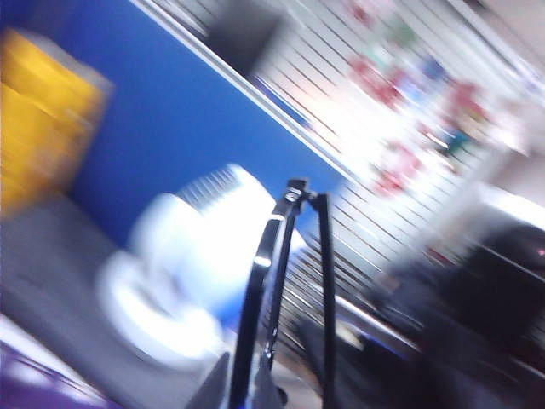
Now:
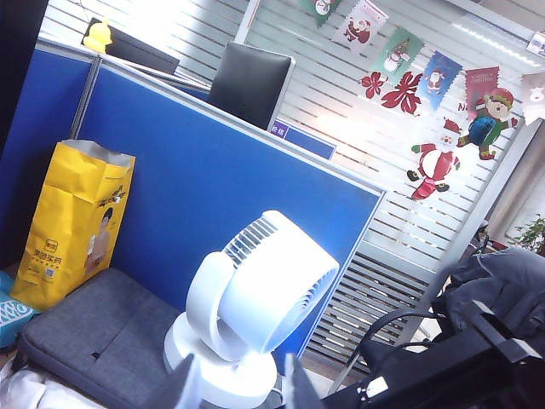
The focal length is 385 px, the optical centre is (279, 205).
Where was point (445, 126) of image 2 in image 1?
[422, 131]
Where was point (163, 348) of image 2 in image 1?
[102, 286]
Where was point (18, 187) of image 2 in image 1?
out of view
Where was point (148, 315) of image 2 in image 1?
[91, 250]
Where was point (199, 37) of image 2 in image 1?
out of view
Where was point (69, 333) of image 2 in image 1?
[2, 251]
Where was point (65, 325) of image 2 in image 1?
[0, 241]
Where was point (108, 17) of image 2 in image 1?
out of view
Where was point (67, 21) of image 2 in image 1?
out of view
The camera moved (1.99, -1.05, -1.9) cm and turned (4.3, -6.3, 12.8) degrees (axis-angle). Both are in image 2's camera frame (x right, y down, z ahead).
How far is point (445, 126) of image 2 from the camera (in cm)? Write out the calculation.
In image 1: (422, 131)
Lens distortion: small
Corrected for the turn = (422, 131) rotated by (-4.3, 6.3, -12.8) degrees = (452, 122)
Parallax in x = 452 − 445 = 7 px, too small to triangulate
Depth by eye ≈ 168.9 cm
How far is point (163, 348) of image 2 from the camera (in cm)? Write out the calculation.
In image 1: (102, 286)
Lens distortion: small
Corrected for the turn = (102, 286) rotated by (-4.3, 6.3, -12.8) degrees = (172, 345)
Parallax in x = 172 − 163 = 9 px, too small to triangulate
Depth by eye ≈ 64.2 cm
